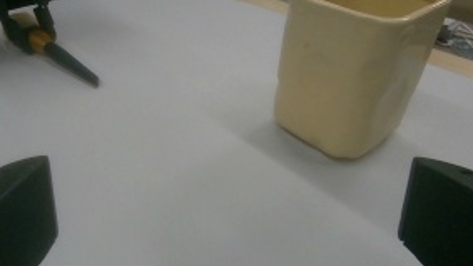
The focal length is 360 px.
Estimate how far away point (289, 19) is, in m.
0.245
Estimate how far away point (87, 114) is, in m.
0.326
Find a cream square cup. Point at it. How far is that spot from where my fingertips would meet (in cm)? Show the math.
Where the fingertips would meet: pixel (220, 165), depth ≈ 11.2 cm
Cream square cup: pixel (365, 17), depth ≈ 20.4 cm
Forward = object depth - fingertip depth = 20.4 - 11.2 = 9.2 cm
Right of the fingertips ≈ 8.9 cm
Down from the fingertips ≈ -7.8 cm
Distance = √(forward² + right² + down²) = √(9.2² + 8.9² + (-7.8)²) = 15.0 cm
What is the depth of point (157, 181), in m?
0.259
